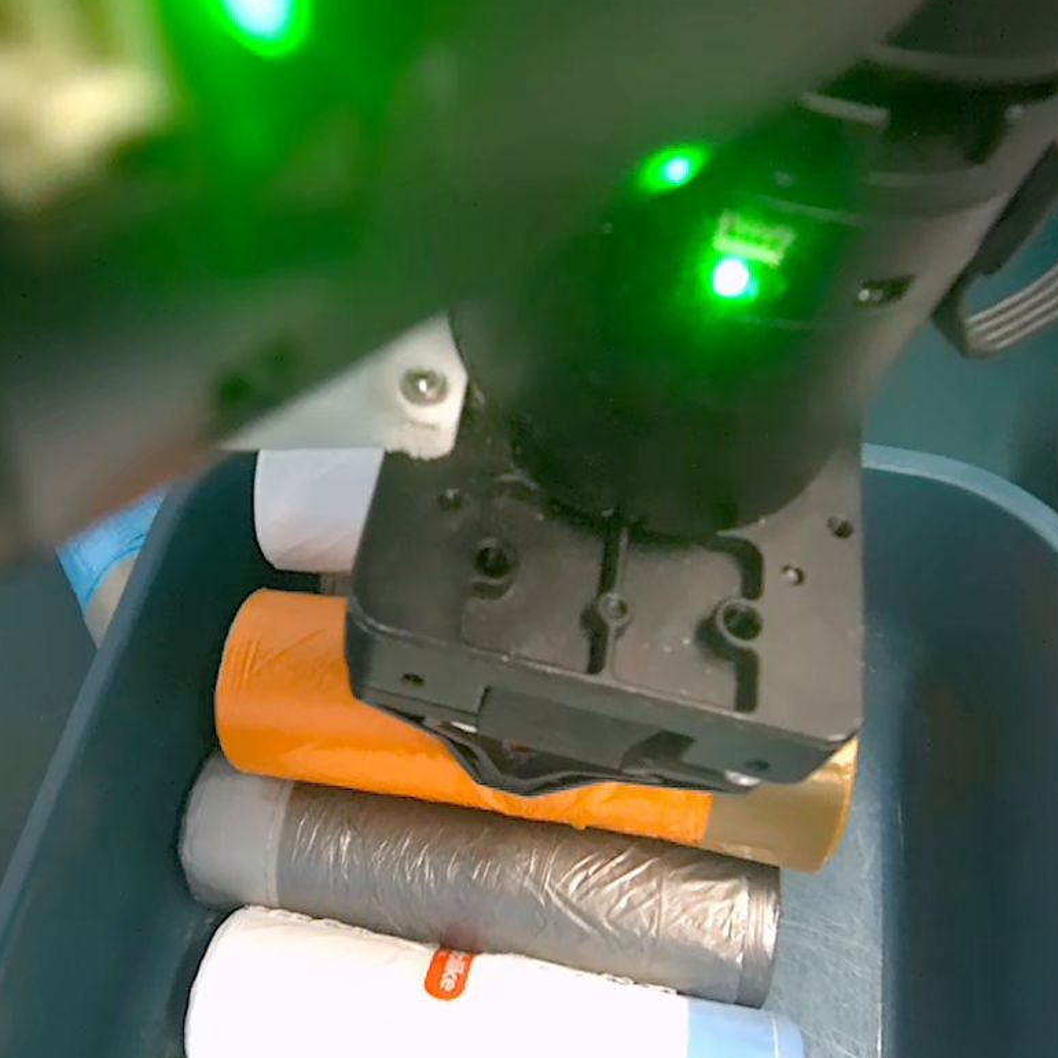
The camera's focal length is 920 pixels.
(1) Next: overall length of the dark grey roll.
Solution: I'd put the dark grey roll at 15.2 centimeters.
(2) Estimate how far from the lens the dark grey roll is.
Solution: 22.6 centimeters or so.
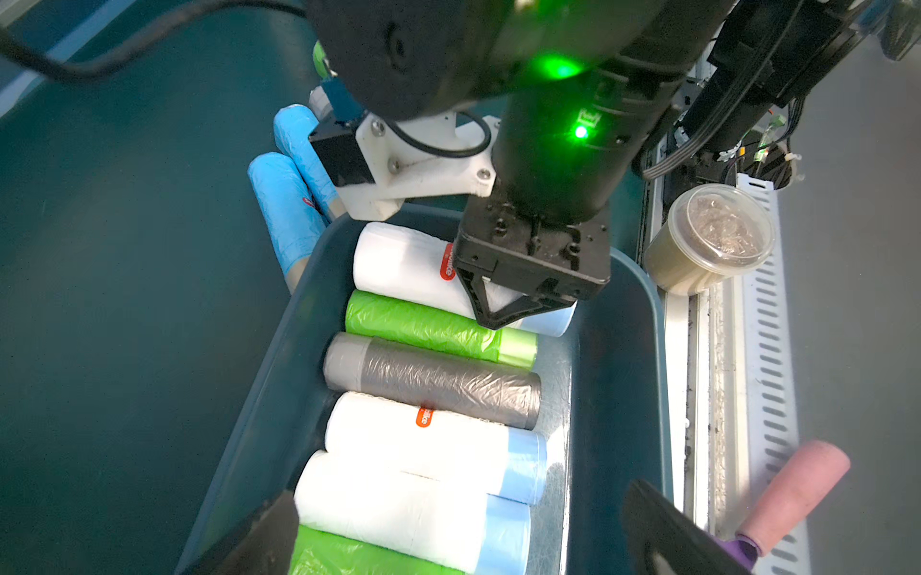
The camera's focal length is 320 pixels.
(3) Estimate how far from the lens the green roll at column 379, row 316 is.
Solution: 24.7 centimeters or so.
